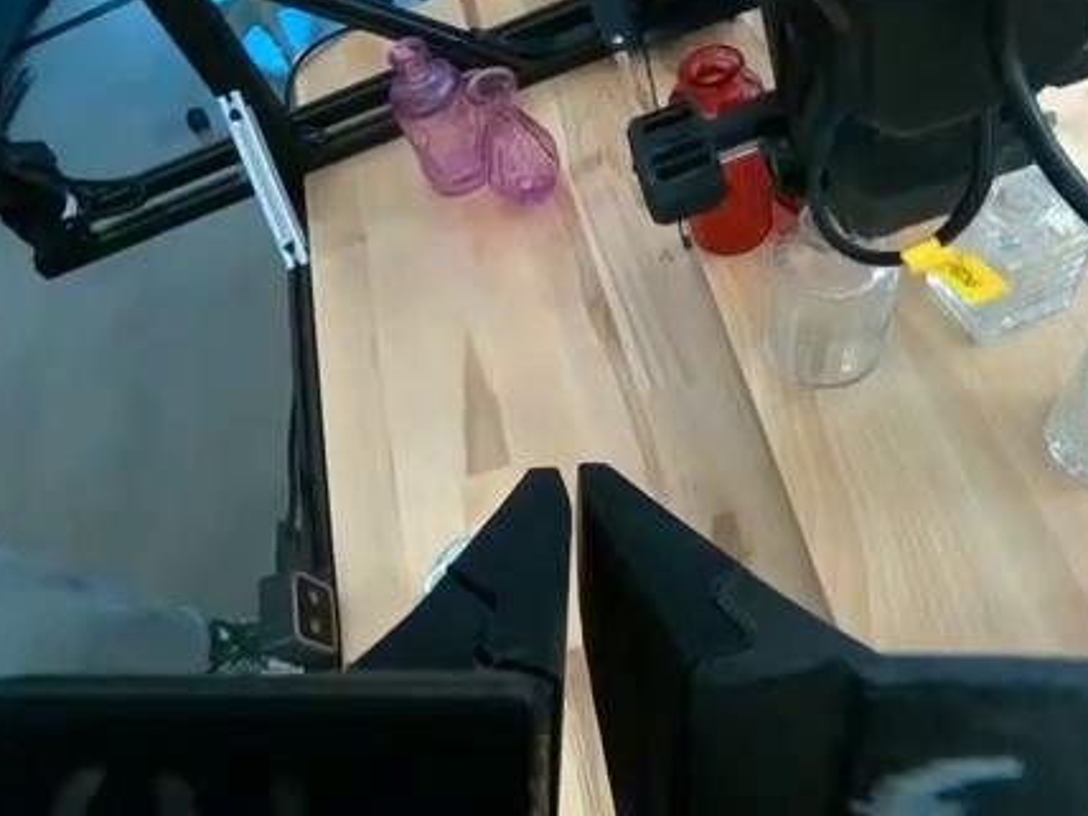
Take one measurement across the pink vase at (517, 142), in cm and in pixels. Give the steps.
Physical size ≈ 10.4 cm
Edge pixels: (500, 70), (532, 204)
Apparent size = sqrt((532 - 500)^2 + (204 - 70)^2) = 138 px
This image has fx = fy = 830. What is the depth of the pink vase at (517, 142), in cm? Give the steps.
Distance = focal length * physical size / apparent size = 830 * 10.4 / 138 = 62.6 cm
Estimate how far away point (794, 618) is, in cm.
6.6
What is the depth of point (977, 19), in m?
0.204
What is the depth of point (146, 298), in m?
2.044
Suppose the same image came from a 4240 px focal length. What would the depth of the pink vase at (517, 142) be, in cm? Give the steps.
Distance = focal length * physical size / apparent size = 4240 * 10.4 / 138 = 319.5 cm
